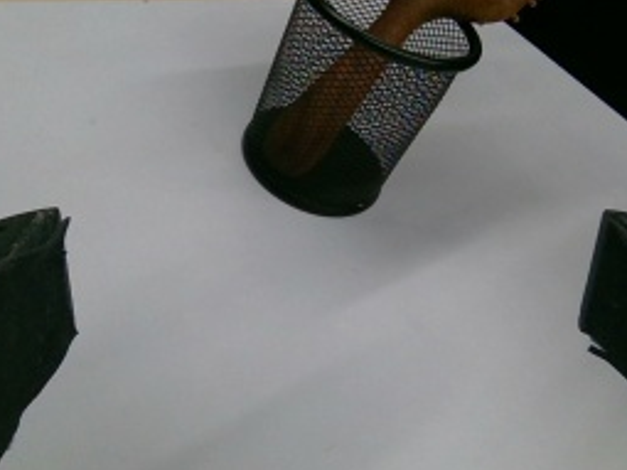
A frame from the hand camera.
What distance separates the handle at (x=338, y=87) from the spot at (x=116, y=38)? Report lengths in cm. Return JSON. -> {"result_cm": 16.6}
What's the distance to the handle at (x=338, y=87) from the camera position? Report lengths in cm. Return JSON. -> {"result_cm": 22.7}
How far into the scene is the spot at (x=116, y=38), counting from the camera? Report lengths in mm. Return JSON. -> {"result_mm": 315}
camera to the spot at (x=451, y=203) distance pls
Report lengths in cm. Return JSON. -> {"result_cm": 32.8}
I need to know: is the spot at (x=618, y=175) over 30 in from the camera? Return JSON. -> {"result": false}
